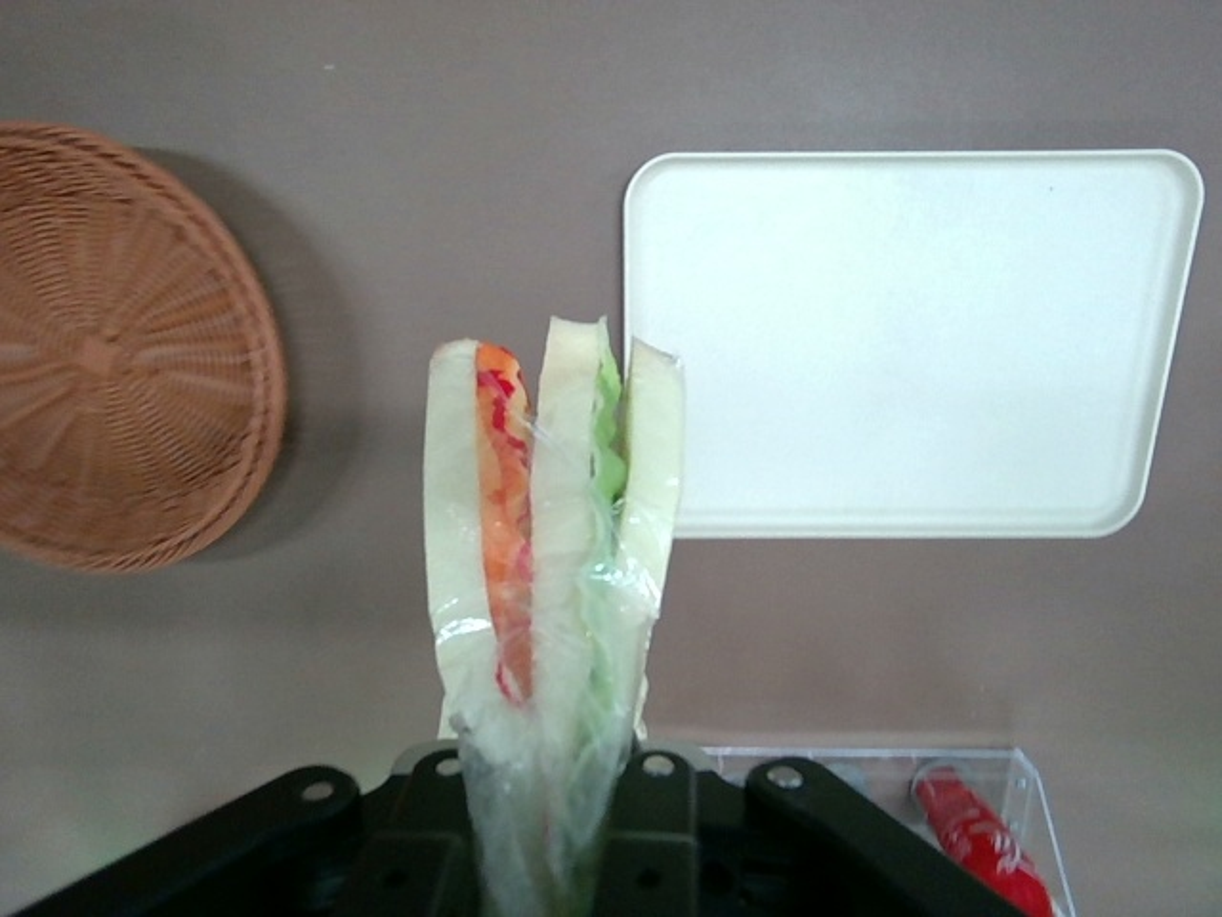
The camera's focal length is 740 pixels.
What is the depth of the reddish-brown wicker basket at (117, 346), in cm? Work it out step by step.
True span ≈ 27.2 cm
Edges: (144, 157), (144, 568)
Span in pixels = 568 − 157 = 411 px
Distance from the camera = focal length × true span ÷ span in pixels = 740 × 27.2 ÷ 411 = 49.0 cm
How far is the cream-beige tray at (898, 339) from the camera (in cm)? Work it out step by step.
True span ≈ 27.0 cm
Edges: (913, 153), (913, 537)
Span in pixels = 537 − 153 = 384 px
Distance from the camera = focal length × true span ÷ span in pixels = 740 × 27.0 ÷ 384 = 52.0 cm
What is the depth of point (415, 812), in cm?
10.5
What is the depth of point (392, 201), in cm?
50.0
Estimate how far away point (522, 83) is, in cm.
47.9
